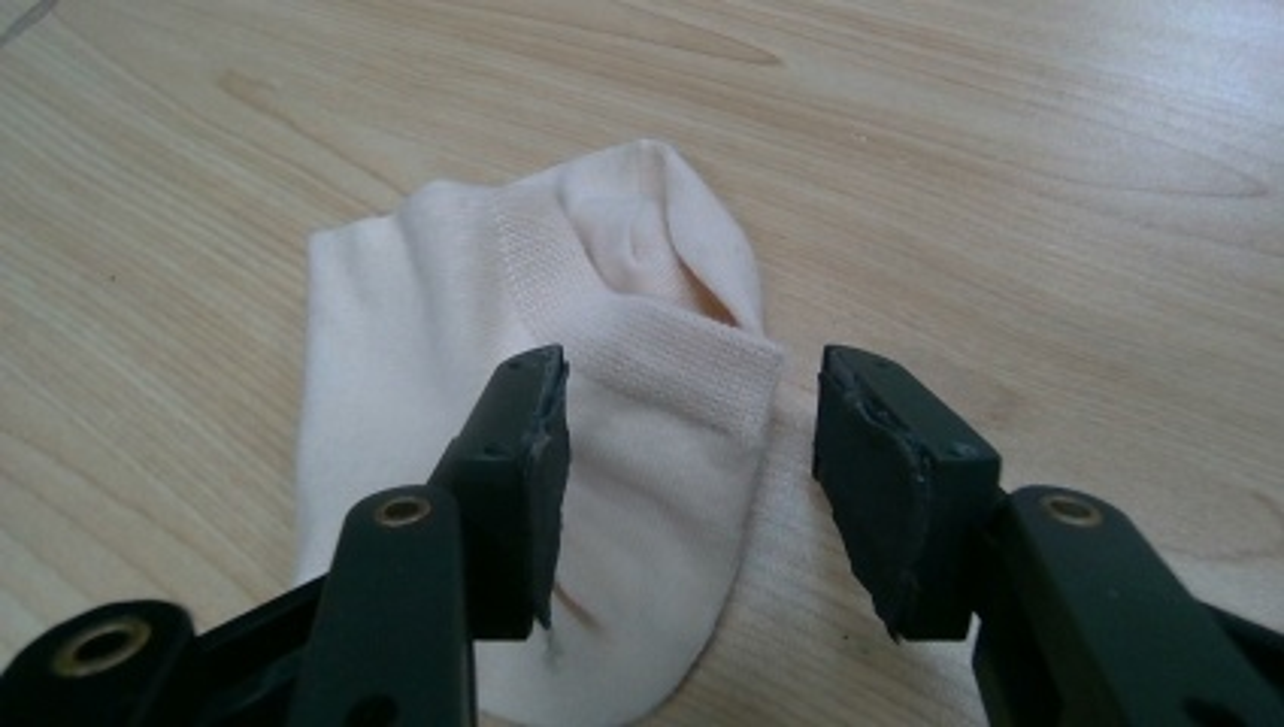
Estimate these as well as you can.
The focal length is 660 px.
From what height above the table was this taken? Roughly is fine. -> 12 centimeters
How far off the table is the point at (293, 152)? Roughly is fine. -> 0 centimeters
